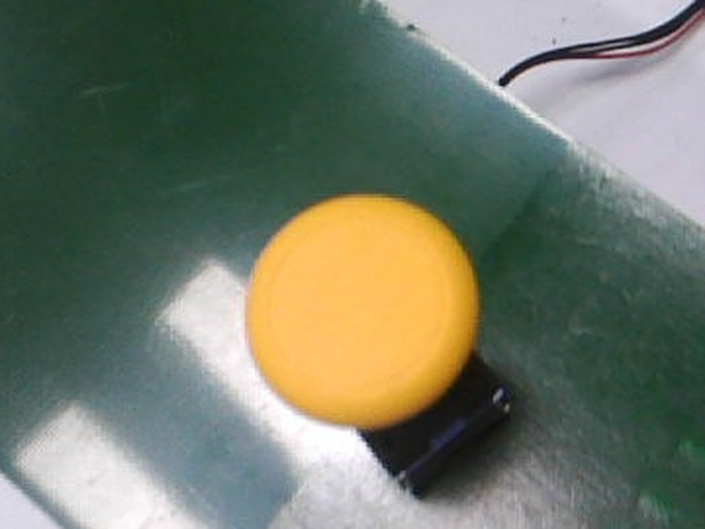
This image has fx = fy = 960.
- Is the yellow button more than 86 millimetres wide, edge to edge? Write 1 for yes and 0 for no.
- 0
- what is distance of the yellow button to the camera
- 148 millimetres.
